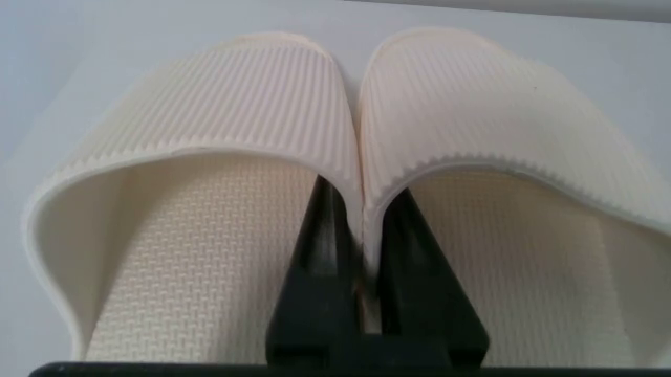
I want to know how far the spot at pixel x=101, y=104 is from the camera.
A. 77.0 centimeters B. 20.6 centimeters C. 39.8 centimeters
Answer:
B
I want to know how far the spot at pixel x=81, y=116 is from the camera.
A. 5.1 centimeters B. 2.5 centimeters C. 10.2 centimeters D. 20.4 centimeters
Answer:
D
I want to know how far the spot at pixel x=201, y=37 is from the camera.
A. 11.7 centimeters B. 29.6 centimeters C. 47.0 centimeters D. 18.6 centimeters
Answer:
D
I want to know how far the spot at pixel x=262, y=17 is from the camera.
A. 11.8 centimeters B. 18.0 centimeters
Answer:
B
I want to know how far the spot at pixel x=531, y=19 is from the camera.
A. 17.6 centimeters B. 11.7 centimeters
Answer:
A
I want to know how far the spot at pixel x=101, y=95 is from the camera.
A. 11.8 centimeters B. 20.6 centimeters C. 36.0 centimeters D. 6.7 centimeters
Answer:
B
